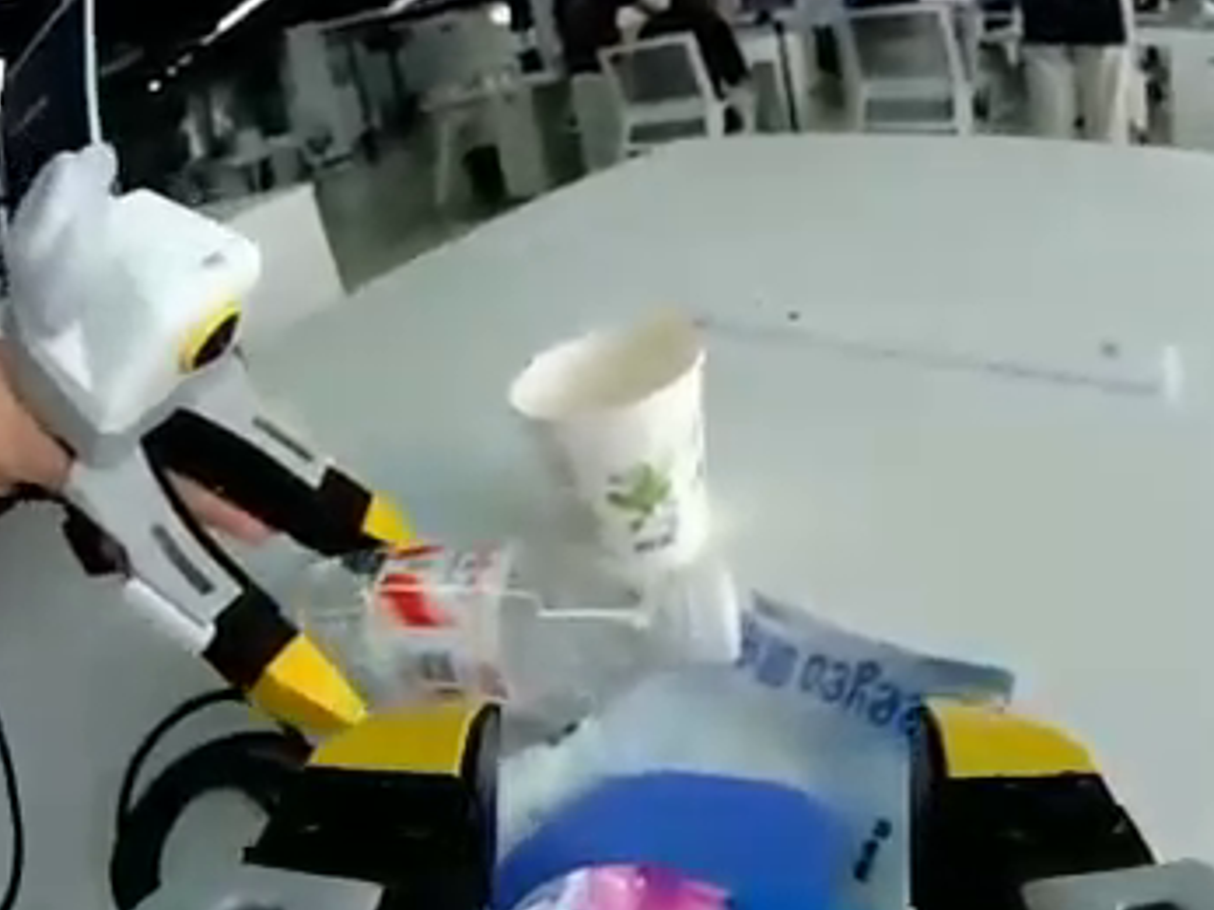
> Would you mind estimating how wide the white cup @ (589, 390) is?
Approximately 5.6 cm.
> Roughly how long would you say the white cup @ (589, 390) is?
Best guess, 9.5 cm.
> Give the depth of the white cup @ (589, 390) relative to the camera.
About 29.2 cm from the camera.
